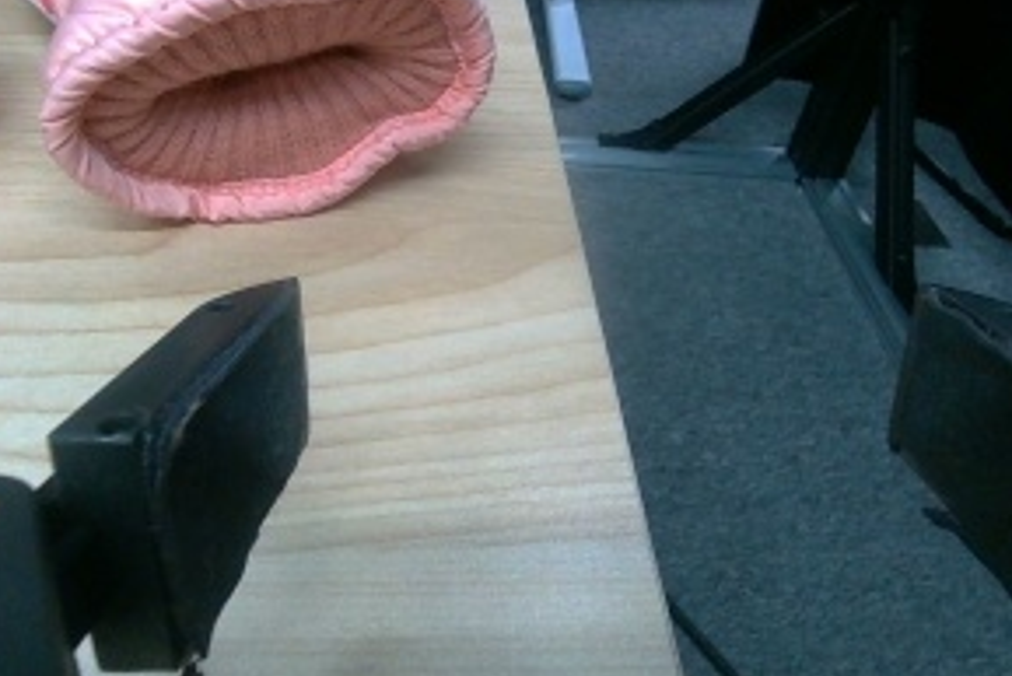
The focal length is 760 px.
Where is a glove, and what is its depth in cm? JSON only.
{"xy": [271, 57], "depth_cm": 16.2}
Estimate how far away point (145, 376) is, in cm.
7.1
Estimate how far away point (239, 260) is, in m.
0.172
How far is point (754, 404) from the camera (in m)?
0.953
